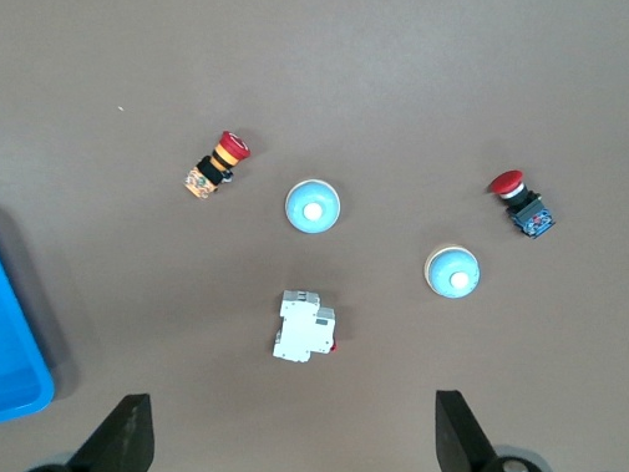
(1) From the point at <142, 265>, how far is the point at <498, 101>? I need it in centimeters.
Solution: 46.6 centimeters
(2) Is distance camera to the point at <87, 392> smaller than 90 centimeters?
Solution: Yes
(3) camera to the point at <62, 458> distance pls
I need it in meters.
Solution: 0.659 meters
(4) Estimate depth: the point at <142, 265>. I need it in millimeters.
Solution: 593 millimeters
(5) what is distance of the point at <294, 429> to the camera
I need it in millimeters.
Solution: 648 millimeters
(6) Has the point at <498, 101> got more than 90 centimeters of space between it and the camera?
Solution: No
